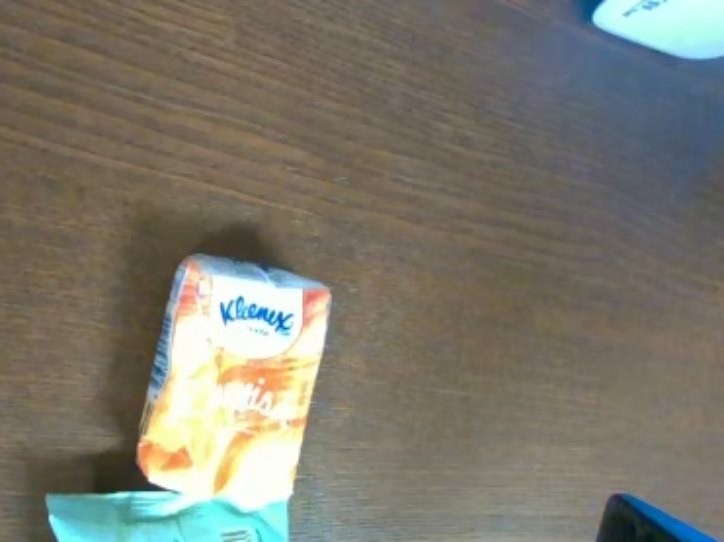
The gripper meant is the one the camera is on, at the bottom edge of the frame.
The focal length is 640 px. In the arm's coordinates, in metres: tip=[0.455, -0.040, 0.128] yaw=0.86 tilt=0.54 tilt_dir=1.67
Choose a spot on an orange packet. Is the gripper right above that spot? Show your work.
Orange packet: at (237, 361)
Going straight down, the gripper lands at: (143, 385)
Gap right in the image ≈ 0.028 m
Gap up in the image ≈ 0.009 m
Image right, in the arm's axes = (cos(yaw), sin(yaw)) = (cos(0.86), sin(0.86)) = (0.652, 0.758)
Image up, in the arm's axes = (-sin(yaw), cos(yaw)) = (-0.758, 0.652)
Move = gap right × image right + gap up × image up = 0.028 × (0.652, 0.758) + 0.009 × (-0.758, 0.652) = (0.011, 0.027) m
New position = tip + move = (0.455, -0.040) + (0.011, 0.027) = (0.466, -0.013) m
Length of the move = √(0.011² + 0.027²) = 0.029 m
Lined up (within 0.02 m)? 0.029 ≥ 0.02, so no
